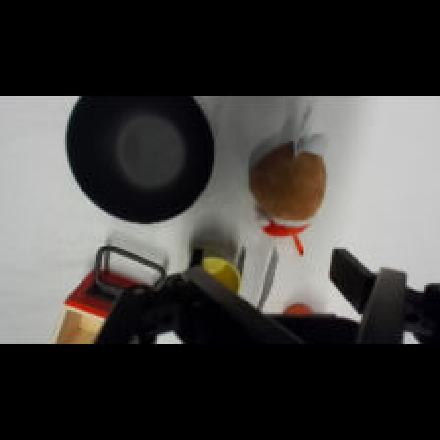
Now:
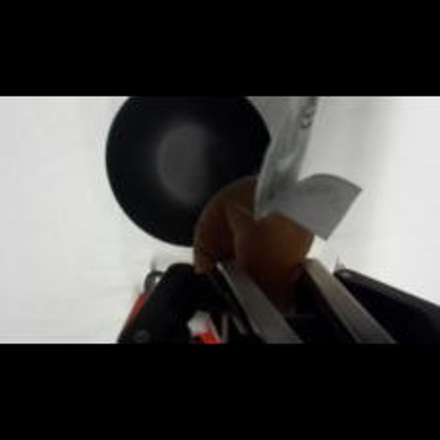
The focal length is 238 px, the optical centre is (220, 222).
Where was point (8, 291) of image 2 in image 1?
out of view
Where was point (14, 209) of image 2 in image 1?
out of view
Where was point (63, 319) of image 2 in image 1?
[18, 289]
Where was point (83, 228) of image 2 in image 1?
[43, 203]
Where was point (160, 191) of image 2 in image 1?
[118, 174]
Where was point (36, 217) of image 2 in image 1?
out of view
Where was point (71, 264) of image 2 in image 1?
[29, 235]
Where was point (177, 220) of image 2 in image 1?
[131, 201]
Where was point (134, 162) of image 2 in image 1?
[94, 144]
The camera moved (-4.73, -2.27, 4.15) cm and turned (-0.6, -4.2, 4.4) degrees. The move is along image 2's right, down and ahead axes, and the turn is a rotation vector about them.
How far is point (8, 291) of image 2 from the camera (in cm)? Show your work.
Same point in image 1: out of view, so can't triangulate
Estimated depth ~ 35.5 cm
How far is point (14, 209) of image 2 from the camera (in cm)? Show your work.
Same point in image 1: out of view, so can't triangulate
Estimated depth ~ 32.0 cm
